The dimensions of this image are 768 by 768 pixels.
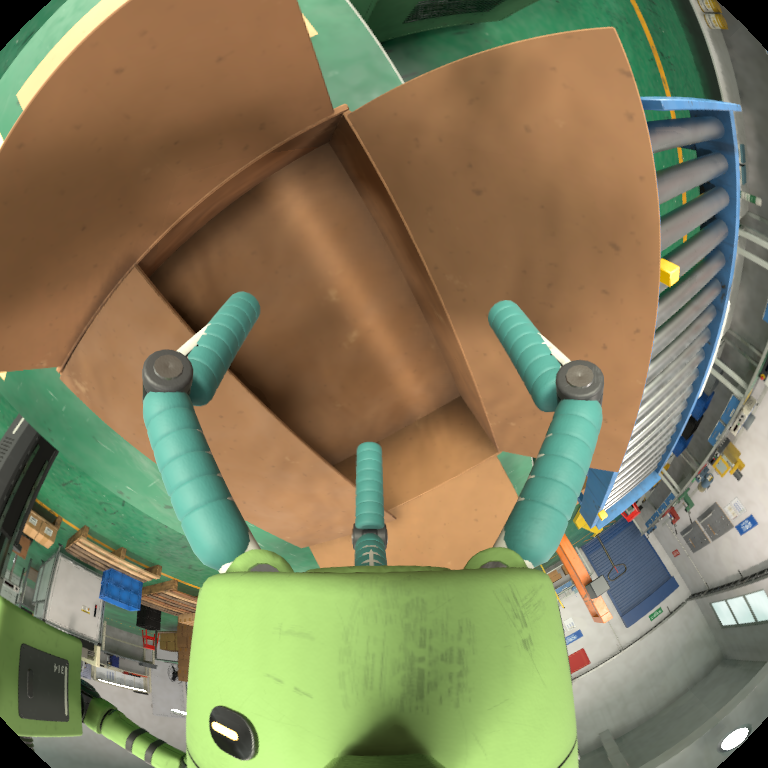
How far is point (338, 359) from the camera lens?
0.285 m

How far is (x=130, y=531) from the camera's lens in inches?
61.44

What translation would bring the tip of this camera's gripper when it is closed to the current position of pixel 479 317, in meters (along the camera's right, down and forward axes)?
(0.059, -0.030, 0.037)

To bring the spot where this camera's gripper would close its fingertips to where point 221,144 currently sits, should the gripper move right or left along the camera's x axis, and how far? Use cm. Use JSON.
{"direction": "left", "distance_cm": 6.1}

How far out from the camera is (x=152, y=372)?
0.059 m

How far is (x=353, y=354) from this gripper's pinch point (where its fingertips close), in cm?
15.9

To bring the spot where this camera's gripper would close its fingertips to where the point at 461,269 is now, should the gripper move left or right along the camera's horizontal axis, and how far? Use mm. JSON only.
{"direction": "right", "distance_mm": 45}

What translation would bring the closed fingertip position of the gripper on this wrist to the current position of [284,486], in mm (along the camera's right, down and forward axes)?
(-72, 87, 88)

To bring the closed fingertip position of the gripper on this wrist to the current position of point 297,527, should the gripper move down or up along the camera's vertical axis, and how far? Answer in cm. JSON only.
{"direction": "down", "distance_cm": 14.6}

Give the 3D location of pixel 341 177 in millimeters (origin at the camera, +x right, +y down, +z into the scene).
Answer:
(-32, -155, 192)

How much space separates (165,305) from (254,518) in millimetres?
207

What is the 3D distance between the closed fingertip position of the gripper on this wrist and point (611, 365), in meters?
0.131

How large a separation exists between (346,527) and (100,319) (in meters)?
0.266

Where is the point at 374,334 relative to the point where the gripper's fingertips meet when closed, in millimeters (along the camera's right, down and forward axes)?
(-4, -38, 149)

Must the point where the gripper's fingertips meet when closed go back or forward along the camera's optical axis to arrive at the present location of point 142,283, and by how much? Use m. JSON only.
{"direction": "back", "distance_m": 0.021}

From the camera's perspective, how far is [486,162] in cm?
9.6

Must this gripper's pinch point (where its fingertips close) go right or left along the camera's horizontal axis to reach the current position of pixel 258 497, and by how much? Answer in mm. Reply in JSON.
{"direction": "left", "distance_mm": 98}

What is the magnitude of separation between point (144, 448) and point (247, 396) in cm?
10.8

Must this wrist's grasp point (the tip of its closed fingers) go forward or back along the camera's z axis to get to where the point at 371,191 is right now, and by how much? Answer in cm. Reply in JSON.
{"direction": "forward", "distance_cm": 3.0}

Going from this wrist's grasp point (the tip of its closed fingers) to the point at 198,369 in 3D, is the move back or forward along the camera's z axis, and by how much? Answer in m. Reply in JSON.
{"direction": "back", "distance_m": 0.060}
